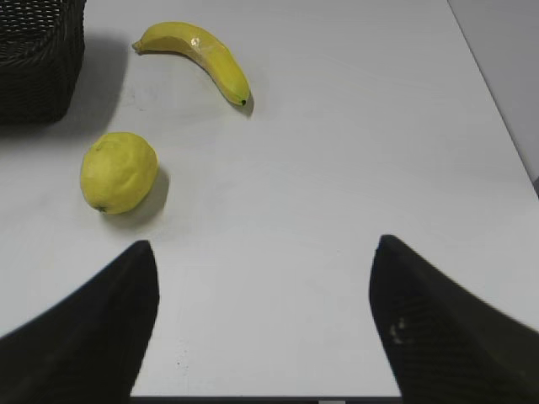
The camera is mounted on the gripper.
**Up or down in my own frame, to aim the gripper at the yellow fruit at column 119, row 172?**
down

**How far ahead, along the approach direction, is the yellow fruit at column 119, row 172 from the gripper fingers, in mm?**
roughly 219 millimetres

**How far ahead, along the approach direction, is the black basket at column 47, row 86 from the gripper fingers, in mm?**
roughly 311 millimetres

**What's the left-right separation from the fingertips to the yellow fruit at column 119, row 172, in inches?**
left by 4.6 inches

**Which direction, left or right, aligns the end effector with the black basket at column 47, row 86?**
left

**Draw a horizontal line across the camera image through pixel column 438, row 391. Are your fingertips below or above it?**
above

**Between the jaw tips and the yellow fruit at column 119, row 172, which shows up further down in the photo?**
the jaw tips

